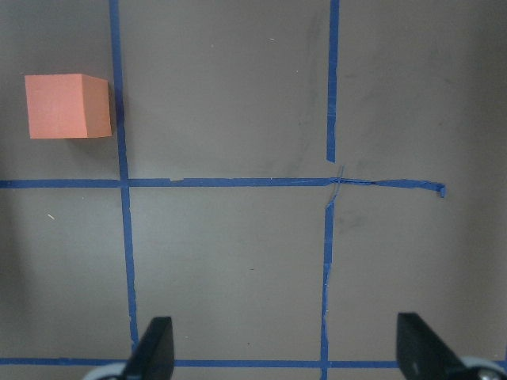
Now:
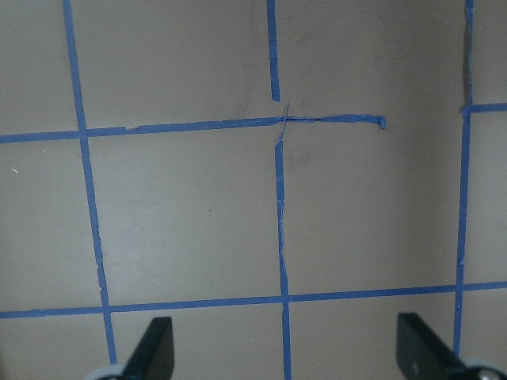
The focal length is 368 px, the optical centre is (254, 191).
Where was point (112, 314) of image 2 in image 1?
hidden
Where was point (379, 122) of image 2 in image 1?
[438, 190]
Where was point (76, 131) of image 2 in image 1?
[118, 180]
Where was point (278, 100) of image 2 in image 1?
[333, 160]
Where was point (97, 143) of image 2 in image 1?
[138, 193]
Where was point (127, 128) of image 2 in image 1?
[172, 180]
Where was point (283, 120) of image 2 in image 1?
[337, 182]
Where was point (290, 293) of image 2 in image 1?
[330, 359]
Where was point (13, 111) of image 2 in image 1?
[53, 155]
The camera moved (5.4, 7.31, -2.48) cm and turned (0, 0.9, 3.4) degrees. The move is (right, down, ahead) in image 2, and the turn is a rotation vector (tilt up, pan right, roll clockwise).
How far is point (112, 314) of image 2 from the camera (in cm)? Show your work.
In image 1: hidden, so can't triangulate
Estimated depth ≈ 51.0 cm
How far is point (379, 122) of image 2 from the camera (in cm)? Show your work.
In image 1: (438, 190)
Lens distortion: small
Corrected for the turn = (438, 190) rotated by (0, -0.9, -3.4) degrees = (430, 179)
Parallax in y = 179 - 122 = 57 px
Pixels from centre = 179 - 191 = -12 px
Depth = (focal length · move down - pixels from centre · move ahead) / parallax = (368 · 7.31 - (-12) · (-2.48)) / 57 = (2690.08 - 29.76) / 57 = 2660.32 / 57 = 46.7 cm
